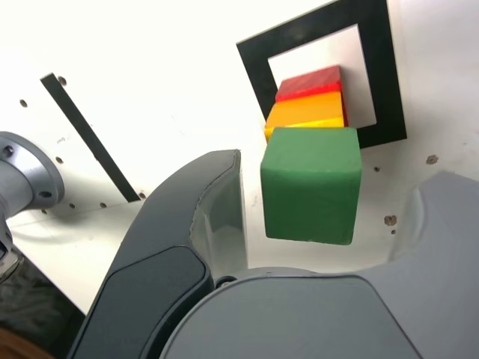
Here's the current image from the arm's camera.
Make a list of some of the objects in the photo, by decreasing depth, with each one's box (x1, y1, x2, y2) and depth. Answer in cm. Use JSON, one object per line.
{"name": "red cube", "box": [275, 65, 348, 126], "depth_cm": 17.7}
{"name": "orange cube", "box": [264, 91, 344, 141], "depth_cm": 15.2}

